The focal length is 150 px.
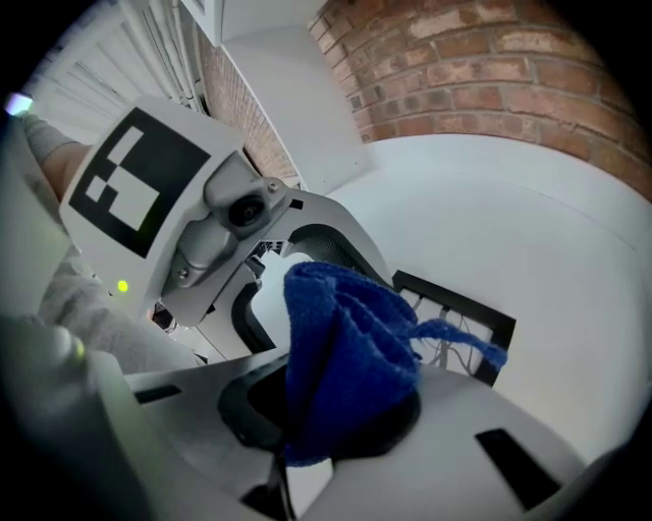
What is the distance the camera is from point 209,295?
0.07m

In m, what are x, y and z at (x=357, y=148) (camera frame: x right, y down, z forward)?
(0.093, -0.366, 0.400)

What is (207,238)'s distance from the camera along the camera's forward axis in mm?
62

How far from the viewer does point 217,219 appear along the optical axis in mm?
62

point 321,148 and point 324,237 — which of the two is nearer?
point 324,237

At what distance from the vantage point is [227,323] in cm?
7.9

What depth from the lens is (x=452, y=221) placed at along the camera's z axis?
0.17m

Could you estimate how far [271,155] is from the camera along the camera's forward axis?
1186 mm

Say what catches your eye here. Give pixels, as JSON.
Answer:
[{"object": "blue cloth", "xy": [346, 356]}]

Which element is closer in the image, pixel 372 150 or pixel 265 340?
pixel 265 340

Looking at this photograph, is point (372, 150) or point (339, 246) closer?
point (339, 246)

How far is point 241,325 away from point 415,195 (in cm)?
31.3

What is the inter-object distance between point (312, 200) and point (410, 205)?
0.21 metres

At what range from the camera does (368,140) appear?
17.50 inches

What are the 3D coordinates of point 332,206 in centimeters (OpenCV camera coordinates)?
(0.4, -4.3, 10.4)

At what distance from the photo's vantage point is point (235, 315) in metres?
0.08

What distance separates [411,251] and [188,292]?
0.21 m

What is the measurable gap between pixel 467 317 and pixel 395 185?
0.998ft
